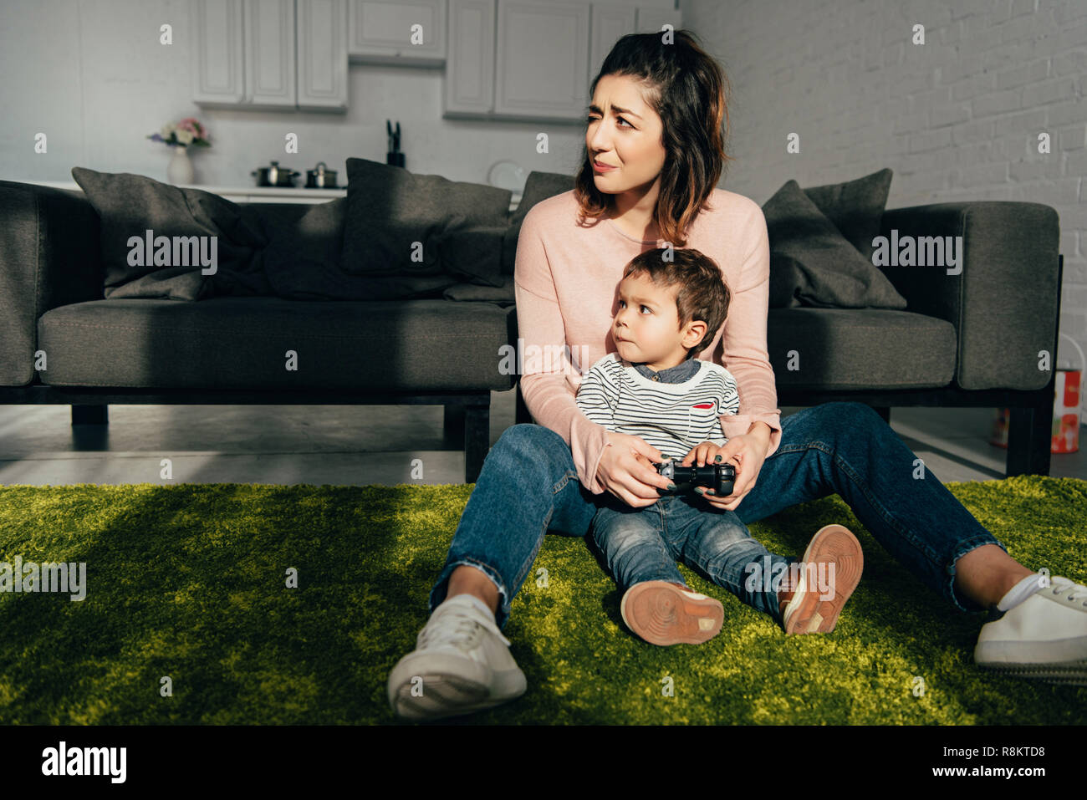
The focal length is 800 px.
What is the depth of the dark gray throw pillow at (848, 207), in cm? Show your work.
Edges: (868, 174), (868, 258)
Real size ≈ 24.4 cm
Size in pixels = 258 − 174 = 84 px
Distance from the camera = focal length × real size ÷ size in pixels = 800 × 24.4 ÷ 84 = 232.4 cm
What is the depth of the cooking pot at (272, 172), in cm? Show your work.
Edges: (250, 173), (300, 174)
Real size ≈ 30.7 cm
Size in pixels = √((300 − 250)² + (174 − 173)²) = 50 px
Distance from the camera = focal length × real size ÷ size in pixels = 800 × 30.7 ÷ 50 = 491.2 cm
